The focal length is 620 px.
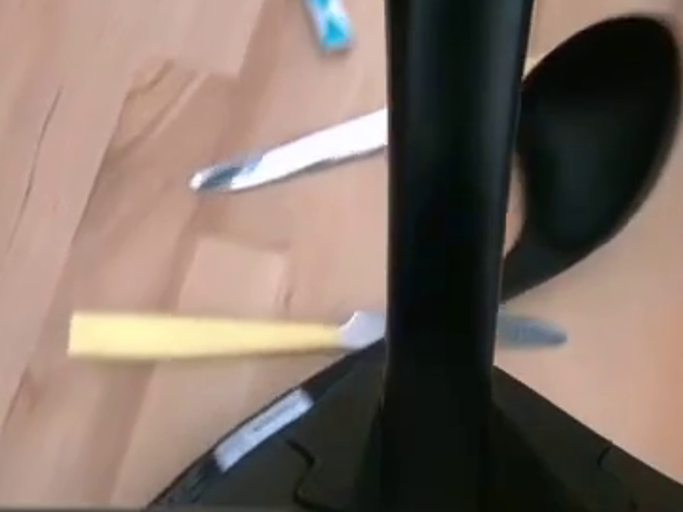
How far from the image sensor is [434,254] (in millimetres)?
77

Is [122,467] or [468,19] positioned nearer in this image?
[468,19]

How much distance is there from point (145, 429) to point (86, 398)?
28mm

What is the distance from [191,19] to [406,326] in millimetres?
271

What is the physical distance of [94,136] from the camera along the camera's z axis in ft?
0.949

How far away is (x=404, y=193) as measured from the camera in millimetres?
76

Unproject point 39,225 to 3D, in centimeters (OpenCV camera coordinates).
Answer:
(-13.2, -1.3, 27.6)

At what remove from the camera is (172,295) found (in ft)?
0.895

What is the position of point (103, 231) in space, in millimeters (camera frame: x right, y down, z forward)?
(-104, -11, 278)

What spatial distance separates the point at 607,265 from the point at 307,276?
5.73 inches

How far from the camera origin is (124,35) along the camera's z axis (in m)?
0.304

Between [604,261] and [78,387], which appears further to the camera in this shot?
[604,261]

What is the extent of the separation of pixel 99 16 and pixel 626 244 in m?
0.278

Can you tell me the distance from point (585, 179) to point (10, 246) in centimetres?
25.3

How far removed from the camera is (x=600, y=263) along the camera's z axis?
11.49 inches

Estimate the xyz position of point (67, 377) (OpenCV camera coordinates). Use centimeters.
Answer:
(-11.4, 5.1, 26.0)

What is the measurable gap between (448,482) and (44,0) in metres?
0.310

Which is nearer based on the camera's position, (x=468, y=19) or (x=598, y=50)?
(x=468, y=19)

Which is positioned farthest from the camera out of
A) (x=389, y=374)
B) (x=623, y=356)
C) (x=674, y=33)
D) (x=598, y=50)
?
(x=623, y=356)

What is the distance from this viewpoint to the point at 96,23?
304mm

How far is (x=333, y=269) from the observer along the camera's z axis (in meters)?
0.281

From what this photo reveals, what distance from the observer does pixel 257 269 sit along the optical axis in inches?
10.97

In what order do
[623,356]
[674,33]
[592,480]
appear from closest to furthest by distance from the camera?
1. [592,480]
2. [674,33]
3. [623,356]
